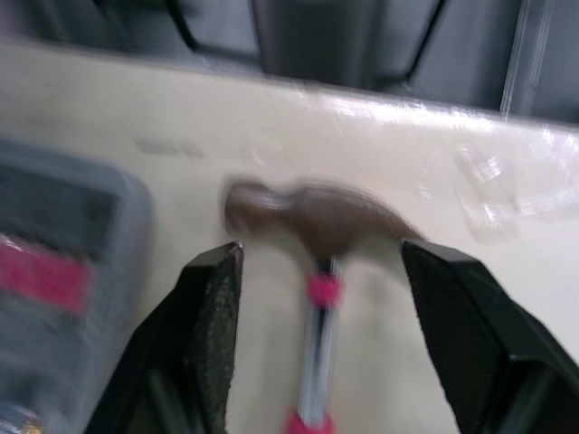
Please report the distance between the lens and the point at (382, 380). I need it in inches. The point at (382, 380) sits about 4.8 inches away.
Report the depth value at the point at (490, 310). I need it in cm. Roughly 6.6 centimeters.
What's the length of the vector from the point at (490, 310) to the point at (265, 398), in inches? Around 3.5 inches.
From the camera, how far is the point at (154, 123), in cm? Looks like 13.5 centimeters.
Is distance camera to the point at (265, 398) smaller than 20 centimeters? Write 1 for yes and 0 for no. 1
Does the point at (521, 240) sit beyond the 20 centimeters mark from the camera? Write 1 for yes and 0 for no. 0
